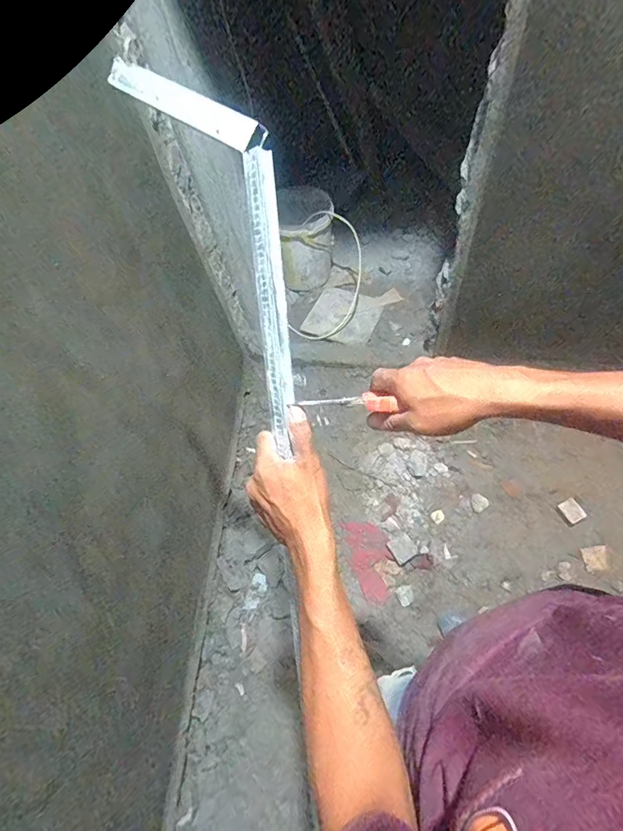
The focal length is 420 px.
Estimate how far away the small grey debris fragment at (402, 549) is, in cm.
136.6
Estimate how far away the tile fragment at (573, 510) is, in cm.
136.0
